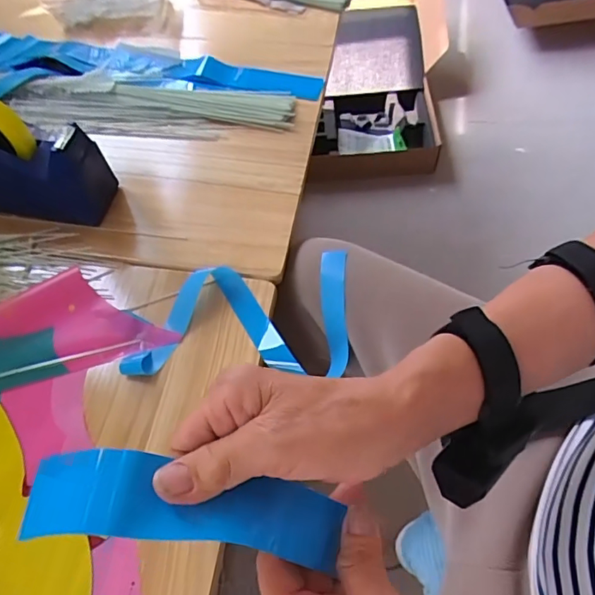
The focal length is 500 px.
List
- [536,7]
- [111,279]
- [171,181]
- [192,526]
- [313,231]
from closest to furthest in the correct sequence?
1. [192,526]
2. [111,279]
3. [171,181]
4. [313,231]
5. [536,7]

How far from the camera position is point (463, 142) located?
4.297ft

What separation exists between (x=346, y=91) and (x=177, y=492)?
130.3cm

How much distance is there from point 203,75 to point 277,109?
12.2 centimetres

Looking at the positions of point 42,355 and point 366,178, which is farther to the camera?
point 366,178

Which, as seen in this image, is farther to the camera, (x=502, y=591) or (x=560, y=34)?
(x=560, y=34)

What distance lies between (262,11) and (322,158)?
1.633 feet

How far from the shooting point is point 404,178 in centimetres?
127.3

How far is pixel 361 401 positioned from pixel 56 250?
44.6 cm

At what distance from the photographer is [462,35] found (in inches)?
58.97

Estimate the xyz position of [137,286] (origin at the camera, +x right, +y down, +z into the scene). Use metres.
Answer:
(-0.172, -0.010, 0.540)

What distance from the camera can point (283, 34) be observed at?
2.422 feet

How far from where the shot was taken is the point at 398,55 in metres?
1.340

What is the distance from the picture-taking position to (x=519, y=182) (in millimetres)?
1337

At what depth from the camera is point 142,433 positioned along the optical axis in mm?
452

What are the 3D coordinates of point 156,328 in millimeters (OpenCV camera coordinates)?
(-142, 32, 499)

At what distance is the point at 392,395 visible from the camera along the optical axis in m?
0.241

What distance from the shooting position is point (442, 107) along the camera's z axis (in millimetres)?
1384

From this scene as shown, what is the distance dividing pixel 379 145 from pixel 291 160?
0.730m

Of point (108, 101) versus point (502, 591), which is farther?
point (108, 101)

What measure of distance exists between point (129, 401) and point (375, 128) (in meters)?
1.113

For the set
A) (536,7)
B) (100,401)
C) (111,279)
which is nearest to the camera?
(100,401)

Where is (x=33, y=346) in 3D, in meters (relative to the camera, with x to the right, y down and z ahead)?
(-0.262, 0.050, 0.486)
